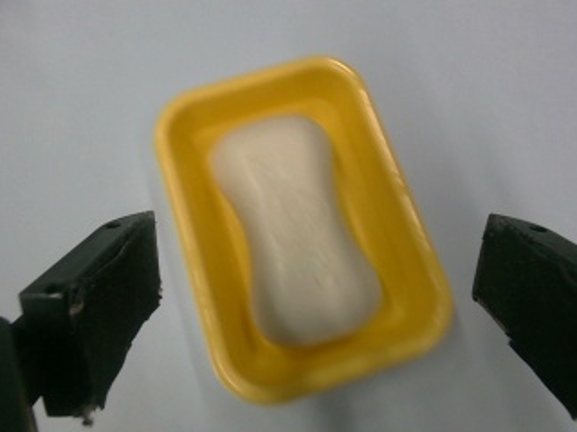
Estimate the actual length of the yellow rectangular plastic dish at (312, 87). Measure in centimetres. 12.9
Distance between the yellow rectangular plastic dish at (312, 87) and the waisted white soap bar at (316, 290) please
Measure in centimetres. 9.2
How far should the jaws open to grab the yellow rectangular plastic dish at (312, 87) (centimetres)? 9.0
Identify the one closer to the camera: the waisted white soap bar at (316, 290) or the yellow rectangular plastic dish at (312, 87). waisted white soap bar
